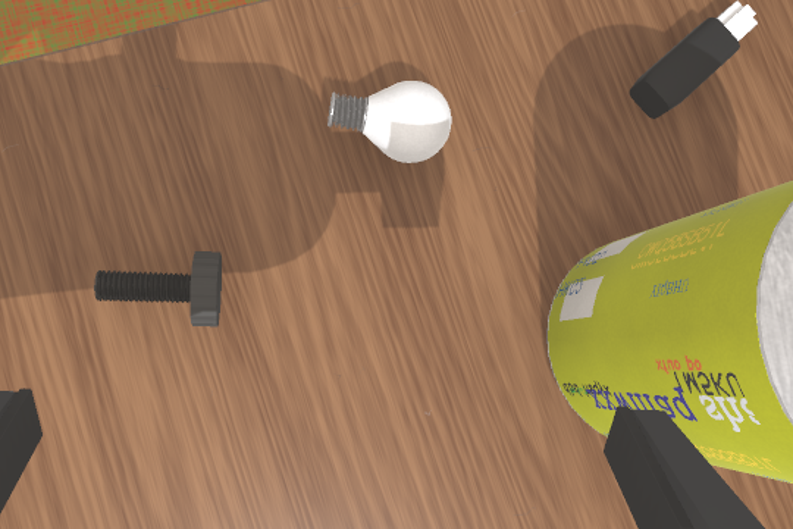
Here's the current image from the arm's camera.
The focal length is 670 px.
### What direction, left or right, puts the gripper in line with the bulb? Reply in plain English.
Right.

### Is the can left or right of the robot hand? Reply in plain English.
Right, judging by the image.

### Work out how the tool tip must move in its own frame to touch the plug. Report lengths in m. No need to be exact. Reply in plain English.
You'd move 0.13 meters right, 0.02 meters up and 0.16 meters forward.

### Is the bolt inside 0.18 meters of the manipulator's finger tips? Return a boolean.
true

